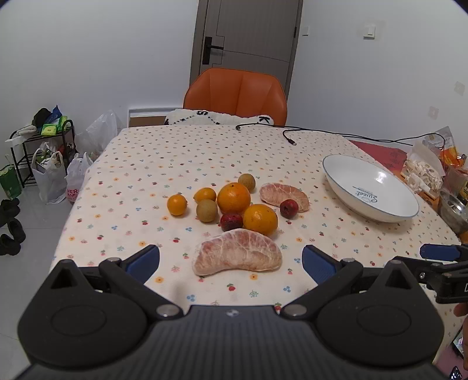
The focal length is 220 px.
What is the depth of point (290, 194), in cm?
29.8
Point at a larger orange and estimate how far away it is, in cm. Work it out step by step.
Location: (234, 195)
Endpoints: (217, 198), (250, 198)
Apparent size = 250 - 217 = 33 px
True size ~ 4.0 cm
Depth = focal length * true size / apparent size = 220 * 4.0 / 33 = 26.7 cm
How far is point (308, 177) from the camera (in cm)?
38.6
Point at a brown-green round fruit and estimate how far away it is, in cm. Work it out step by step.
Location: (207, 209)
Endpoints: (206, 199), (206, 222)
Apparent size = 222 - 199 = 23 px
True size ~ 2.7 cm
Depth = focal length * true size / apparent size = 220 * 2.7 / 23 = 25.8 cm
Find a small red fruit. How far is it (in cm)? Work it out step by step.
Location: (288, 207)
Endpoints: (279, 208), (298, 208)
Apparent size = 298 - 279 = 19 px
True size ~ 2.5 cm
Depth = focal length * true size / apparent size = 220 * 2.5 / 19 = 28.9 cm
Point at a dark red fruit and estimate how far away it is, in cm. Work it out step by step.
Location: (230, 221)
Endpoints: (220, 223), (242, 218)
Apparent size = sqrt((242 - 220)**2 + (223 - 218)**2) = 23 px
True size ~ 2.5 cm
Depth = focal length * true size / apparent size = 220 * 2.5 / 23 = 23.9 cm
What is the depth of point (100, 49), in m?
1.134
